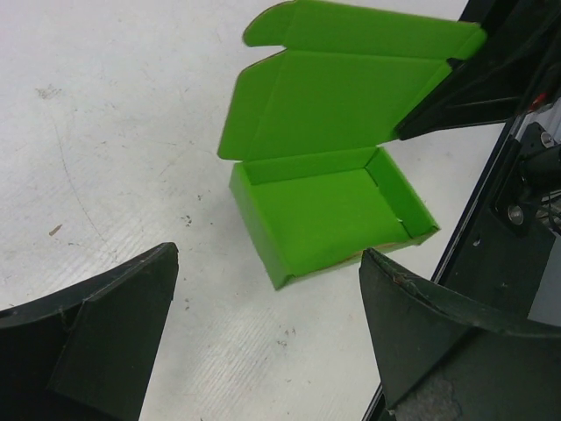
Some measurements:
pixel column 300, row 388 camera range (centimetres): 33.5
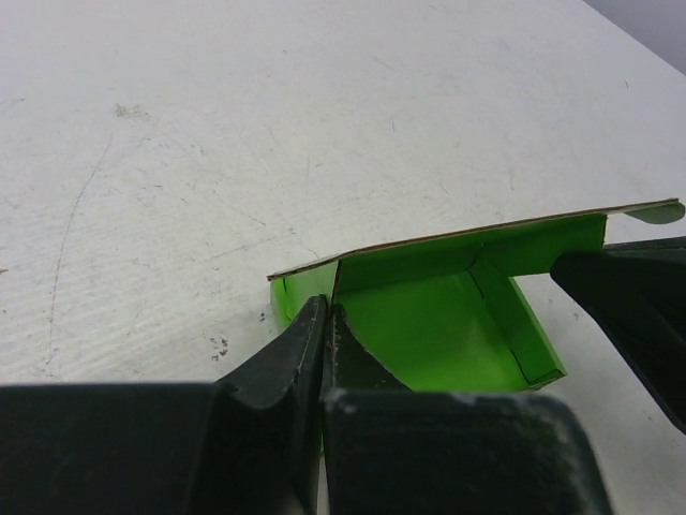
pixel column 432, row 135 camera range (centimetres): 32.8
